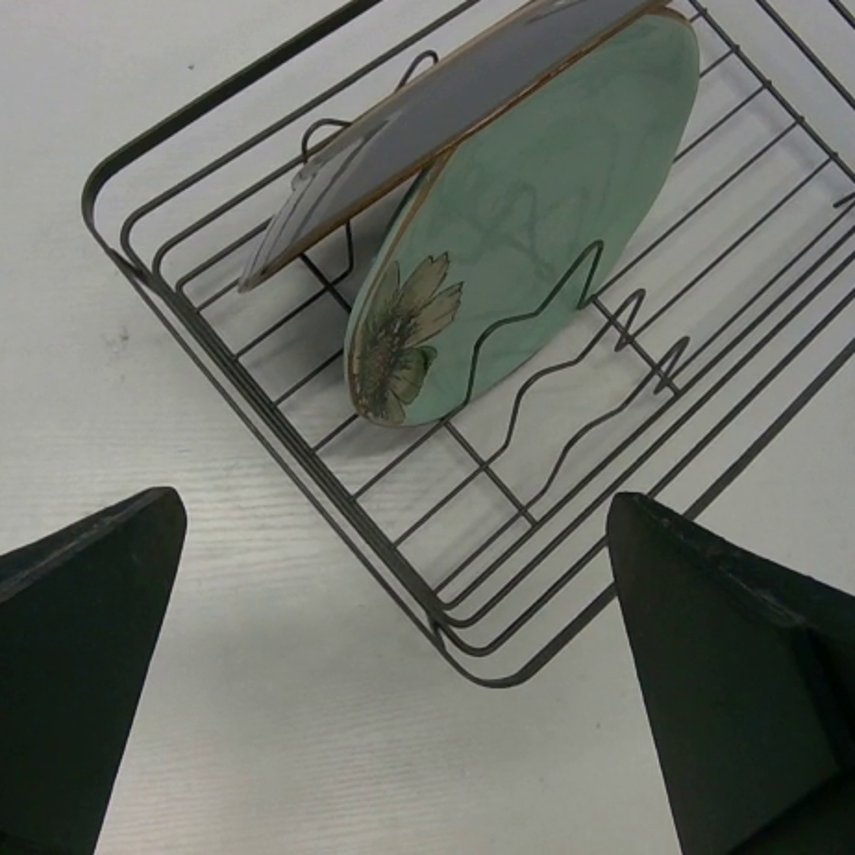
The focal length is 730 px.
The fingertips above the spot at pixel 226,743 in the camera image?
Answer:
yes
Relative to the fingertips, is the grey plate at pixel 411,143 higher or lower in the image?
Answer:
higher
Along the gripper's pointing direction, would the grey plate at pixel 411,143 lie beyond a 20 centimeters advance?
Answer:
no
